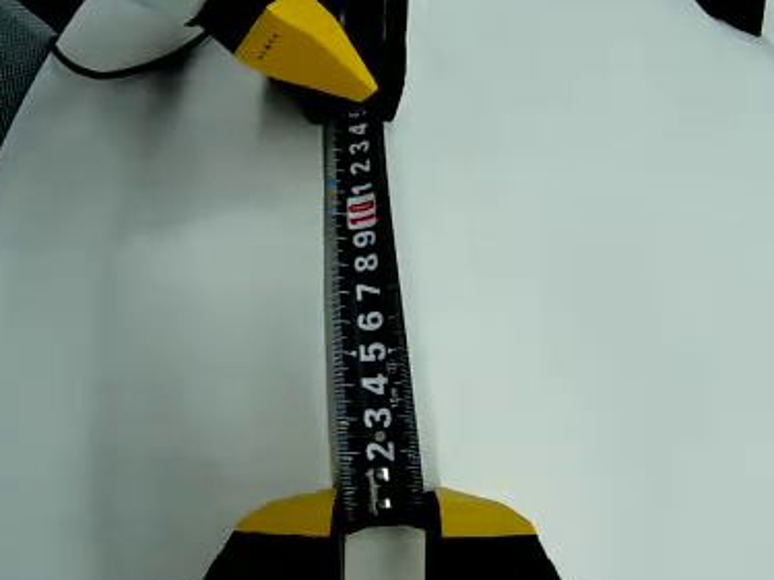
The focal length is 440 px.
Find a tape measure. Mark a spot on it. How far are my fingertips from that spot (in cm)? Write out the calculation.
Where the fingertips would meet: pixel (400, 470), depth ≈ 12.5 cm
Tape measure: pixel (378, 467), depth ≈ 11.0 cm
Forward = object depth − fingertip depth = 11.0 − 12.5 = -1.5 cm
Right of the fingertips ≈ -0.6 cm
Down from the fingertips ≈ -0.9 cm
Distance = √(forward² + right² + down²) = √((-1.5)² + (-0.6)² + (-0.9)²) = 1.8 cm
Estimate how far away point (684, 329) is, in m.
0.146
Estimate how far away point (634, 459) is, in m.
0.128
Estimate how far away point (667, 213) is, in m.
0.165
